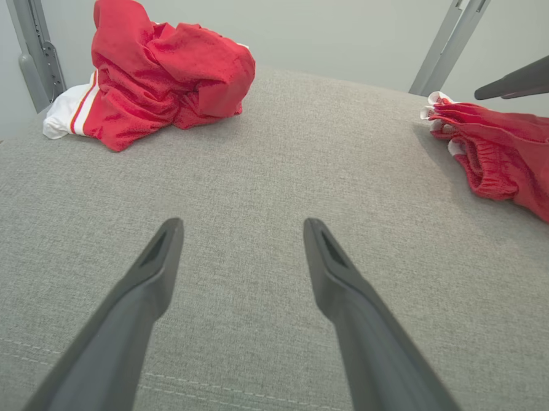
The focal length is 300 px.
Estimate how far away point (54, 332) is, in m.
0.184
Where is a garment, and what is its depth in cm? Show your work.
Pixel: (530, 164)
Endpoints: (517, 203), (538, 116)
Size in pixels = sqrt((538 - 517)**2 + (203 - 116)**2) = 89 px
True size ~ 8.0 cm
Depth = focal length * true size / size in pixels = 300 * 8.0 / 89 = 27.0 cm
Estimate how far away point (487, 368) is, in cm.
18.9
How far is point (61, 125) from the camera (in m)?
0.287
